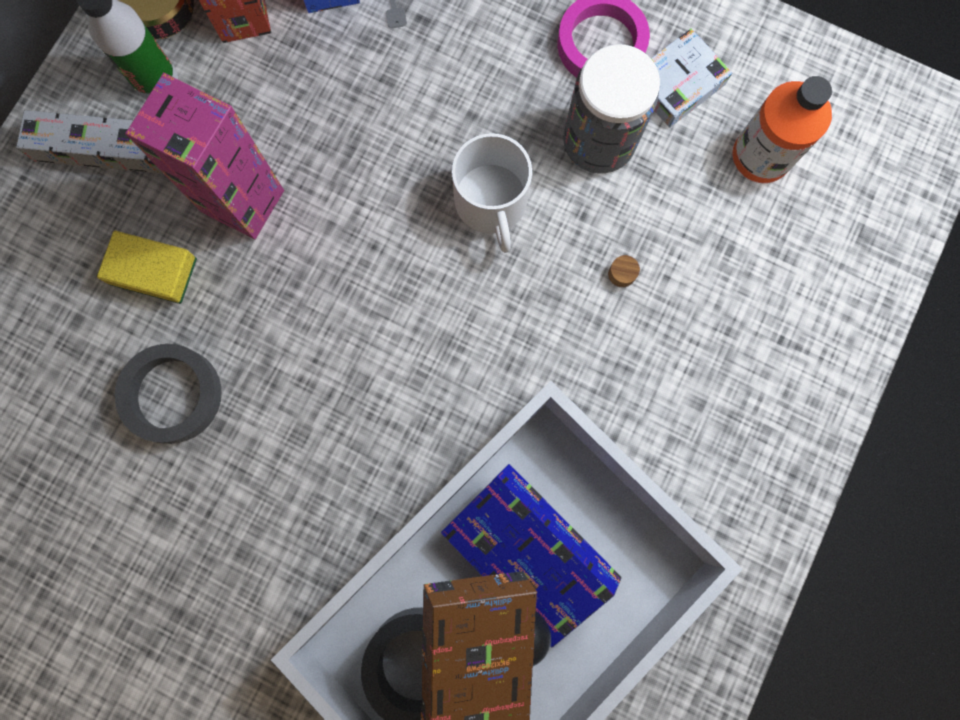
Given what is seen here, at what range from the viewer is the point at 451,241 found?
0.899 metres

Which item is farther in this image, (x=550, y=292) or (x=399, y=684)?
(x=550, y=292)

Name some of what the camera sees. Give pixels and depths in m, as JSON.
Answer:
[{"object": "box", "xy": [81, 142], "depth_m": 0.877}]

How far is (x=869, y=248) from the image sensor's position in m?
0.900

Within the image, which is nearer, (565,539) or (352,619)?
(565,539)

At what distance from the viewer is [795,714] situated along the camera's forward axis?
1703 mm

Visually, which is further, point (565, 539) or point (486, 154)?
point (486, 154)

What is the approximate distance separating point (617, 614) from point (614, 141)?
495mm

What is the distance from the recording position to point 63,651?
822mm

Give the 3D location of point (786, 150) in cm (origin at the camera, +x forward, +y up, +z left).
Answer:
(82.8, 21.9, -32.1)

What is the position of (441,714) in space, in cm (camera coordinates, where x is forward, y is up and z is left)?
(68.7, -30.8, 3.3)

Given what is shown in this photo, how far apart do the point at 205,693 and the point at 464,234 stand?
561 mm

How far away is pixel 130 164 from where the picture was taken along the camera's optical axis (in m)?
0.892

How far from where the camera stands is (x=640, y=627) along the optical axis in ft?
2.710

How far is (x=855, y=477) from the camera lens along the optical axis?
1789mm

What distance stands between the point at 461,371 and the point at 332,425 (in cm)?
15.3

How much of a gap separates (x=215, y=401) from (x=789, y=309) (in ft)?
2.102

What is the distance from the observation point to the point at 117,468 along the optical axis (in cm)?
85.5
